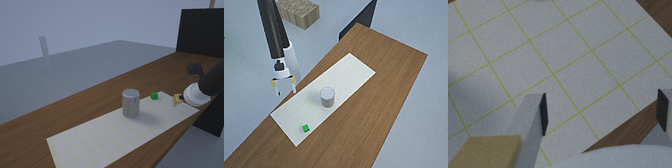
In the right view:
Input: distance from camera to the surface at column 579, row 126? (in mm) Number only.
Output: 231
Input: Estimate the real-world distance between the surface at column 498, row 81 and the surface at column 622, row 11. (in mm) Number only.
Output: 155
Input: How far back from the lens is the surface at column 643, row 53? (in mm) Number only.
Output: 251
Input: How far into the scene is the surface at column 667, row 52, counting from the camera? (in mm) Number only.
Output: 249
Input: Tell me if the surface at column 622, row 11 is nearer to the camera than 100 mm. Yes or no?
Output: no
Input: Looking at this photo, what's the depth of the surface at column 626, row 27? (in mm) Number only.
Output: 265
